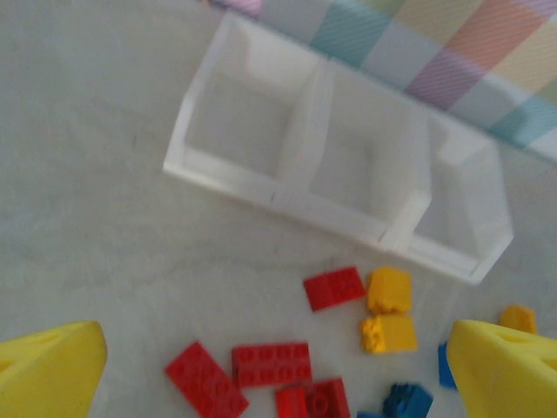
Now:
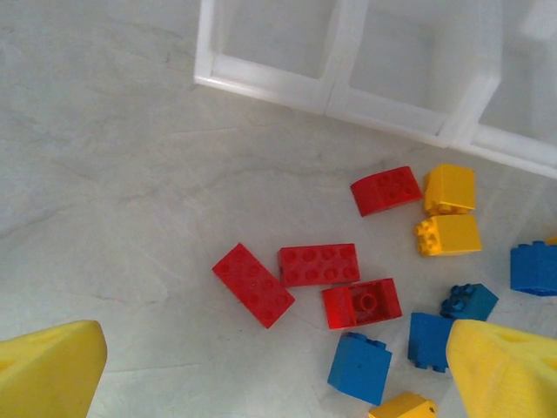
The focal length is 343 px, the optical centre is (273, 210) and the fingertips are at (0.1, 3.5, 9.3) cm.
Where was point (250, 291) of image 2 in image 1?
[204, 395]
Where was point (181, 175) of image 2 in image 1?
[137, 261]
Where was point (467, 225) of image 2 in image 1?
[406, 326]
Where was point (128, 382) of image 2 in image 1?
out of view
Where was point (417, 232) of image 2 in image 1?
[362, 329]
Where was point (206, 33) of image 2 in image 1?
[182, 128]
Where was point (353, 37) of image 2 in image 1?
[316, 152]
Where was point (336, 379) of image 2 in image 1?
out of view
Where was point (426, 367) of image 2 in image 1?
out of view
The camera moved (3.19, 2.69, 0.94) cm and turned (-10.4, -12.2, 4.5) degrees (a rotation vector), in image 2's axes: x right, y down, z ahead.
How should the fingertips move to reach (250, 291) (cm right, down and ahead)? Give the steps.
Same point in image 1: (204, 395)
Lens distortion: small
Corrected for the turn = (204, 395) rotated by (10.4, 12.2, -4.5) degrees = (291, 320)
Parallax in x = 291 − 250 = 41 px
Pixels from centre = 291 − 273 = 18 px
Depth = (focal length × move right − pixels from centre × move ahead) / parallax = (343 × 3.19 − 18 × 0.94) / 41 = (1094.17 − 16.92) / 41 = 1077.25 / 41 = 26.3 cm
Right of the camera = (x − centre x) × depth / focal length = (250 − 273) × 26.3 / 343 = -1.8 cm
Down from the camera = (y − centre y) × depth / focal length = (291 − 210) × 26.3 / 343 = 6.2 cm
From the fingertips = (right, down, depth) − fingertips = (-1.8, 6.2, 26.3) − (0.1, 3.5, 9.3) = (-1.9, 2.7, 17.0) cm
Would closing now pinch that exact spot? no
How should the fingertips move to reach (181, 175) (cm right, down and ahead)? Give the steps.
Same point in image 1: (137, 261)
Lens distortion: small
Corrected for the turn = (137, 261) rotated by (10.4, 12.2, -4.5) degrees = (219, 204)
Parallax in x = 219 − 181 = 38 px
Pixels from centre = 219 − 273 = -54 px
Depth = (focal length × move right − pixels from centre × move ahead) / parallax = (343 × 3.19 − (-54) × 0.94) / 38 = (1094.17 − (-50.76)) / 38 = 1144.93 / 38 = 30.1 cm
Right of the camera = (x − centre x) × depth / focal length = (181 − 273) × 30.1 / 343 = -8.1 cm
Down from the camera = (y − centre y) × depth / focal length = (175 − 210) × 30.1 / 343 = -3.1 cm
From the fingertips = (right, down, depth) − fingertips = (-8.1, -3.1, 30.1) − (0.1, 3.5, 9.3) = (-8.2, -6.6, 20.8) cm
Would closing now pinch that exact spot? no
